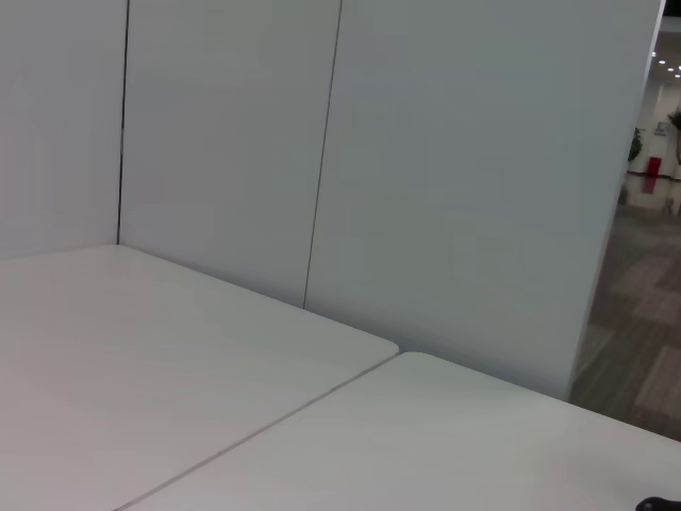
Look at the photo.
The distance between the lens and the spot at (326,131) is 90 centimeters.
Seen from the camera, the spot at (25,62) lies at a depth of 92 centimeters.
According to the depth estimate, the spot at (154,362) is 73 centimeters from the camera.
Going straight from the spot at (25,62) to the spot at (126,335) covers 44 centimeters.
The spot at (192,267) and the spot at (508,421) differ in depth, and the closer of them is the spot at (508,421).
